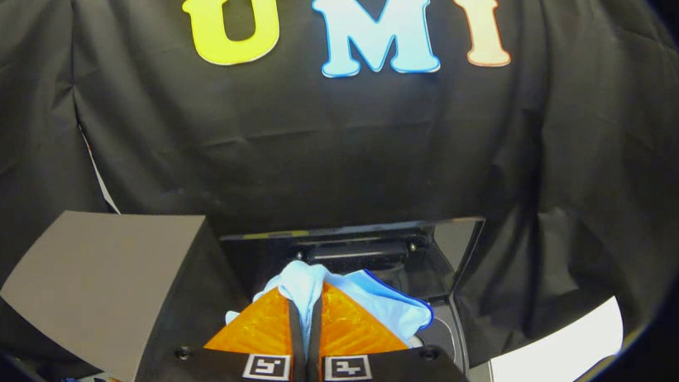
**What depth does the camera see point 139,338 at? Round it.**
19 cm

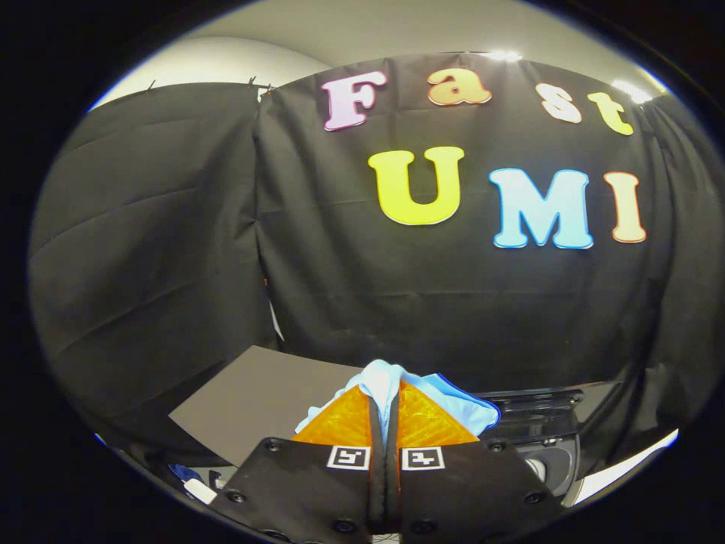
**What depth does the camera see point 552,202 at? Round it.**
60 cm

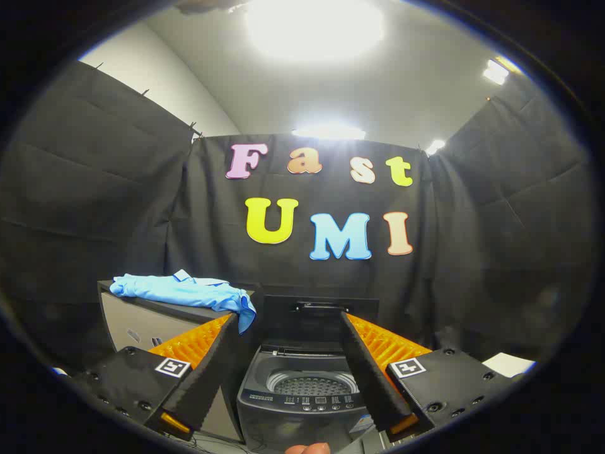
**What depth does the camera see the drum at pixel 312,384 at? Round it.**
46 cm

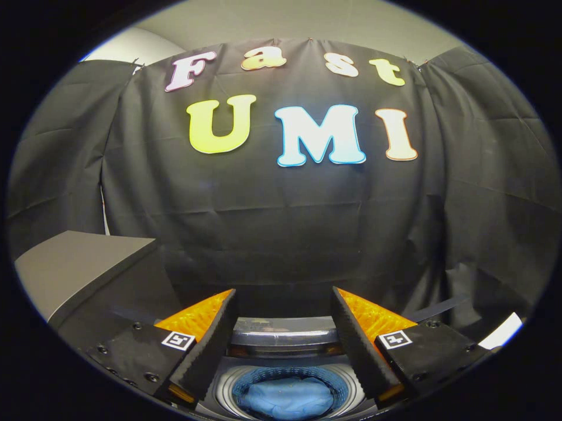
**What depth does the camera see point 214,114 at? Round it.**
75 cm

